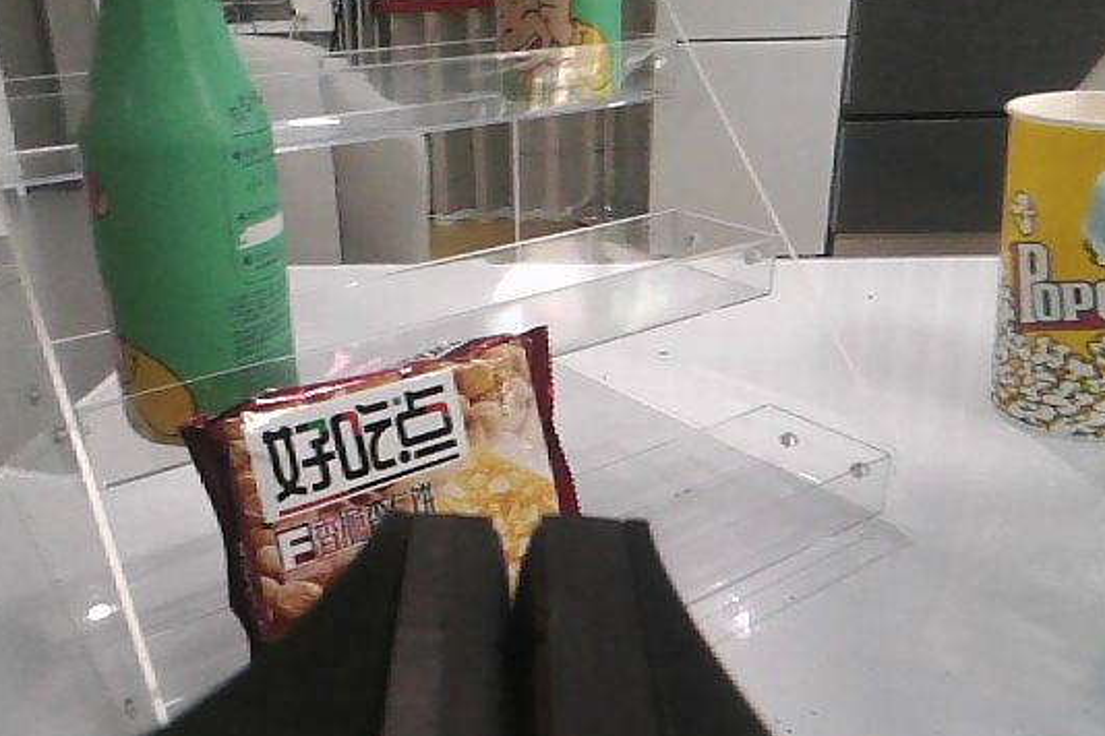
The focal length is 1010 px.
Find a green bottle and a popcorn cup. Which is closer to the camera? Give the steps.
Green bottle: pixel (176, 129), depth: about 33.4 cm
Popcorn cup: pixel (1068, 298), depth: about 54.3 cm
Comparison: 33.4 < 54.3
Closer: green bottle
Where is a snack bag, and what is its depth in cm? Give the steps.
Location: (448, 433)
Endpoints: (223, 530), (558, 445)
Apparent span = sqrt((558 - 223)^2 + (530 - 445)^2) = 346 px
True span: about 13.2 cm
Depth = focal length * true span / apparent span = 1010 * 13.2 / 346 = 38.5 cm
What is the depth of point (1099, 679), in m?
0.39
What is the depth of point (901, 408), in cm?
61.9
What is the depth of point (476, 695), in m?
0.08
